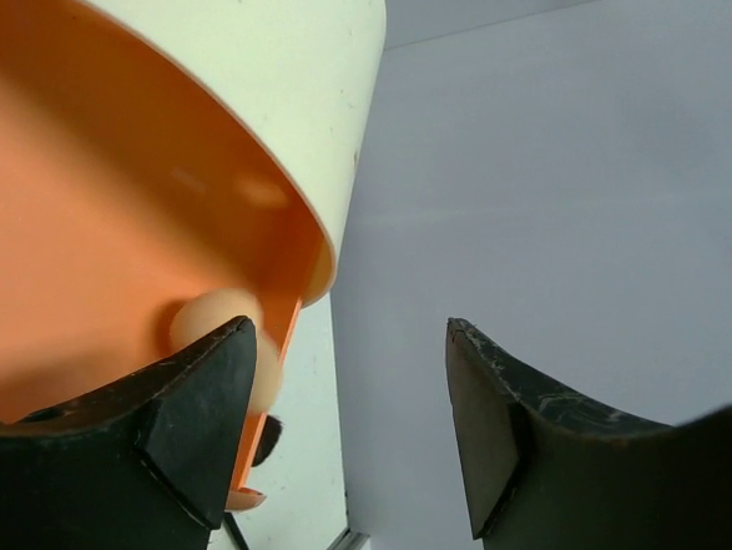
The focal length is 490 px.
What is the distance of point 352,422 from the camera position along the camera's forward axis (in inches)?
30.93

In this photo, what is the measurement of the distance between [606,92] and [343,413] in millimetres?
591

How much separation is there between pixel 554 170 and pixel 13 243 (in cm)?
60.9

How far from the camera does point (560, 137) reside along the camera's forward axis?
0.626m

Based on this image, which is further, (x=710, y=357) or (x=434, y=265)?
(x=434, y=265)

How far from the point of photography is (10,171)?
6.22 inches

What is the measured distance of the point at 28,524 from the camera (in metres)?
0.056

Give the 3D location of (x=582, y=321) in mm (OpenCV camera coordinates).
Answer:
(282, 60, 634)

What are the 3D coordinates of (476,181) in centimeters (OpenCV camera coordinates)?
(15.3, -12.9, 67.5)

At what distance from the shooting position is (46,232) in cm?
16.8

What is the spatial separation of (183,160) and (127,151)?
0.023m

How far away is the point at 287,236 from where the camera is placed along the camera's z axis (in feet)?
0.843

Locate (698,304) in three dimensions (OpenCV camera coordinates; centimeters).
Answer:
(39.6, 3.6, 57.6)

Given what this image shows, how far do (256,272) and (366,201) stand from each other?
1.651 ft

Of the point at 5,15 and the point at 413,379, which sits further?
the point at 413,379

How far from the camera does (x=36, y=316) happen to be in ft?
0.540

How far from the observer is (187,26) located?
14.0cm

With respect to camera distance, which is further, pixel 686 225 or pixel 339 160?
pixel 686 225

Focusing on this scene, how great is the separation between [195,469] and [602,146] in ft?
2.097

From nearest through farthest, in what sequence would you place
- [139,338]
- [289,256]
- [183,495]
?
[183,495] → [139,338] → [289,256]

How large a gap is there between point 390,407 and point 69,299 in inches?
24.87

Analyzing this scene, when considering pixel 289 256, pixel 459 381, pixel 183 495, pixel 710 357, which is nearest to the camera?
pixel 183 495

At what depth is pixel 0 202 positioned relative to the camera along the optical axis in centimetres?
15.5
